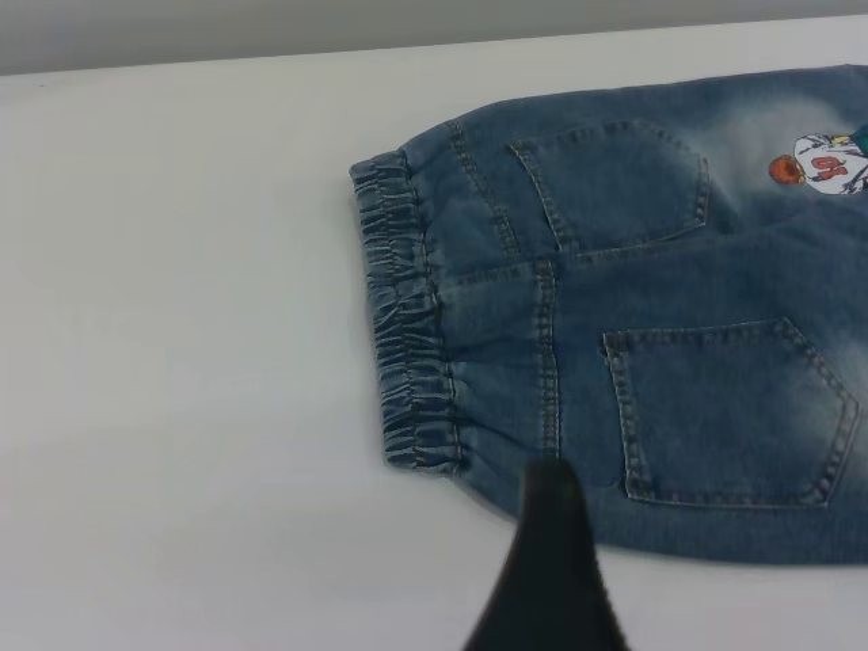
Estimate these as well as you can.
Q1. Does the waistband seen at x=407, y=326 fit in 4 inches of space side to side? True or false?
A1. True

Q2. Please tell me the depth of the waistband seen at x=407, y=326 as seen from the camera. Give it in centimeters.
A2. 51.8 centimeters from the camera.

